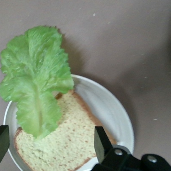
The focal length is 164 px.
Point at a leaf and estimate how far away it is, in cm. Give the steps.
Location: (36, 87)
Edges: (21, 34), (51, 131)
Size in pixels = sqrt((51 - 21)^2 + (131 - 34)^2) = 102 px
Physical size ≈ 14.4 cm
Depth = focal length * physical size / size in pixels = 164 * 14.4 / 102 = 23.2 cm
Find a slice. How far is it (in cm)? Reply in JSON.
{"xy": [67, 138], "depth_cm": 24.9}
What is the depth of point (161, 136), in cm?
24.1
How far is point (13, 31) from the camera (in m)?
0.261
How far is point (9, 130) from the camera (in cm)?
27.0
